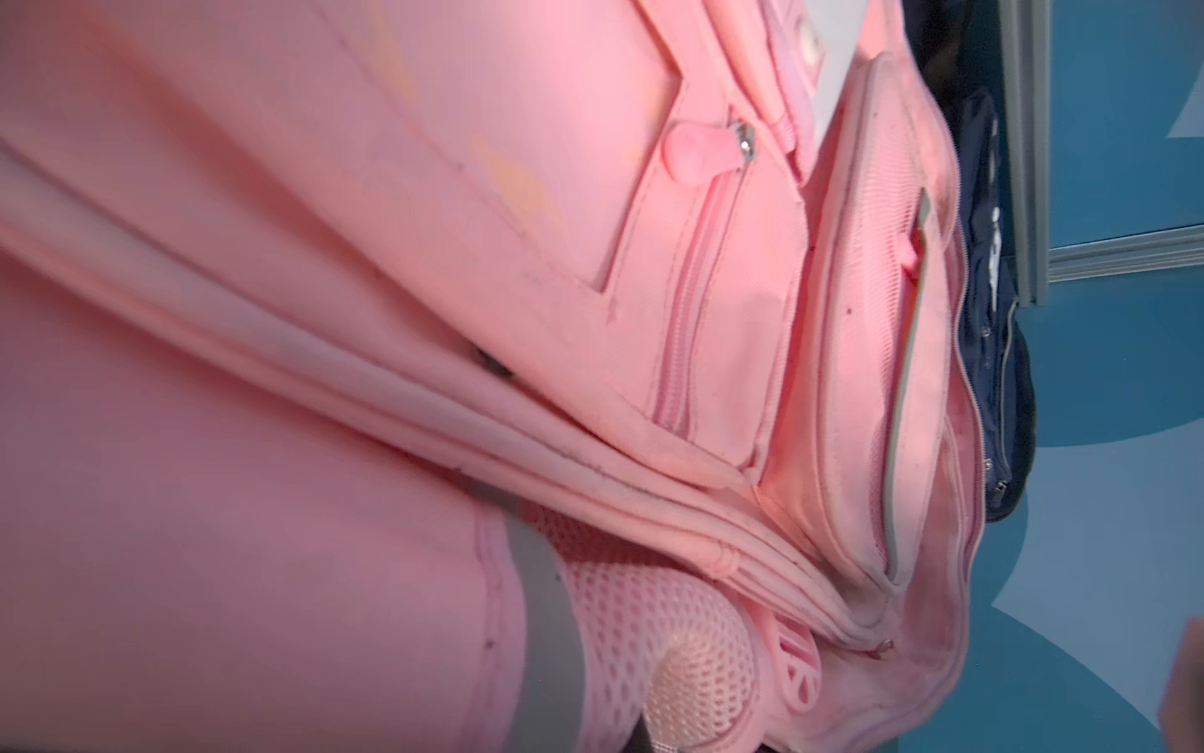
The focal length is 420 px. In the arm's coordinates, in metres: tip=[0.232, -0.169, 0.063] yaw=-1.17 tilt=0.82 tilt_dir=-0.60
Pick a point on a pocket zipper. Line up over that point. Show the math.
Pocket zipper: pixel (671, 414)
Where the gripper would land: (596, 625)
Gap right in the picture ≈ 0.024 m
Gap up in the picture ≈ 0.043 m
Picture right, in the arm's axes = (cos(yaw), sin(yaw)) = (cos(-1.17), sin(-1.17)) = (0.390, -0.921)
Picture up, in the arm's axes = (-sin(yaw), cos(yaw)) = (0.921, 0.390)
Move = gap right × picture right + gap up × picture up = 0.024 × (0.390, -0.921) + 0.043 × (0.921, 0.390) = (0.049, -0.005) m
New position = tip + move = (0.232, -0.169) + (0.049, -0.005) = (0.281, -0.174) m
Distance to move = √(0.049² + (-0.005)²) = 0.049 m
Lined up before moving (within 0.02 m)? 0.049 ≥ 0.02, so no
